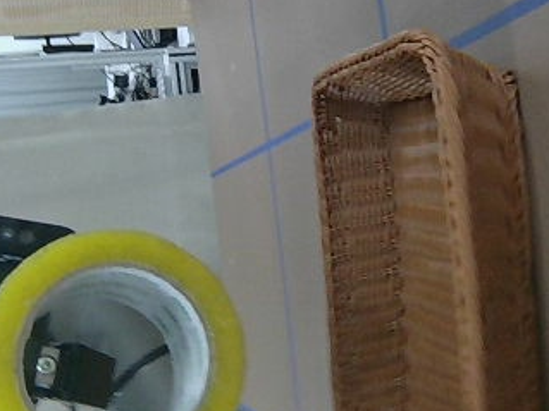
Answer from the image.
Depth of the spot at x=365, y=367 minus depth of the spot at x=477, y=138?
Estimated 8.2 inches.
Depth of the spot at x=274, y=277 from the viewer?
43.5 inches or so.
Measure the straight-line distance from the spot at x=274, y=277 to the spot at x=365, y=367.
Looks like 17.2 inches.
